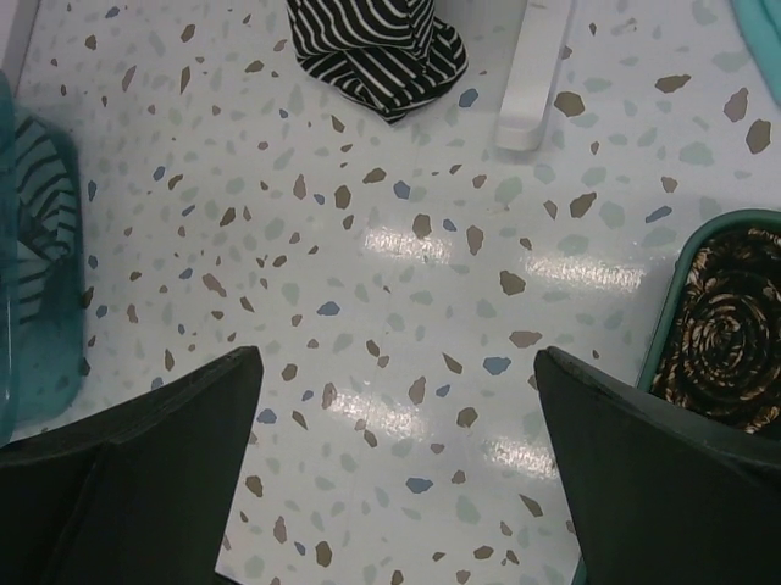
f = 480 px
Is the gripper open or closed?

The gripper is open, with a wide gap between its two fingers.

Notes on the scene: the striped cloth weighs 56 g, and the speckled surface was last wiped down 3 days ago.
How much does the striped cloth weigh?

56 g

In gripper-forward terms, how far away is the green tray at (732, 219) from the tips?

8.1 cm.

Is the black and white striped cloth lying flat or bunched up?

The striped cloth is bunched up and folded over itself.

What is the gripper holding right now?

Nothing

